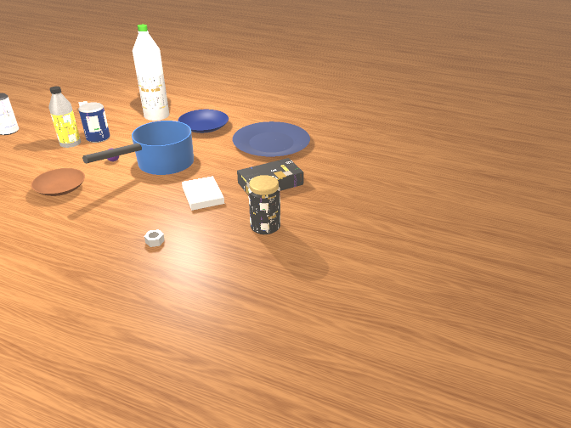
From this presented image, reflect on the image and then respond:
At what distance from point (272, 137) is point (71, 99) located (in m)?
0.823

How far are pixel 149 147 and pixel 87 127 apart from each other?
0.316 meters

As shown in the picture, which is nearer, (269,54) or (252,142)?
(252,142)

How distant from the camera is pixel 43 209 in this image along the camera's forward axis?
132.7cm

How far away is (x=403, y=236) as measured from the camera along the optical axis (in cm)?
122.4

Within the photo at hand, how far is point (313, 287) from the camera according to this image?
107.8 centimetres

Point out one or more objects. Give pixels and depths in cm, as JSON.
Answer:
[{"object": "jar", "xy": [264, 205], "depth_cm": 117.4}, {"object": "bottle", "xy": [64, 119], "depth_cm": 155.4}, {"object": "plate", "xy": [271, 138], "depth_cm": 165.2}, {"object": "bowl", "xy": [204, 120], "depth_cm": 176.6}]

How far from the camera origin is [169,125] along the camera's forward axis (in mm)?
1556

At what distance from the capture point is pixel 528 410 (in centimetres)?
82.6

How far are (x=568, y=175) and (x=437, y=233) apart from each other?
0.560 metres

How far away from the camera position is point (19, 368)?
915mm

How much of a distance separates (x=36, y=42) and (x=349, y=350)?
2.345 meters

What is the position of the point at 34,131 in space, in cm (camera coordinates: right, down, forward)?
(-83.4, -27.6, 170.2)

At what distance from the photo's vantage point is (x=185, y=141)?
1453 mm

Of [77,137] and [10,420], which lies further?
[77,137]

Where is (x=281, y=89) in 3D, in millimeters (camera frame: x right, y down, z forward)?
(-15, -506, 2022)

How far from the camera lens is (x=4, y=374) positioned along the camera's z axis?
90.7cm

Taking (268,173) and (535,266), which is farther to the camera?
(268,173)
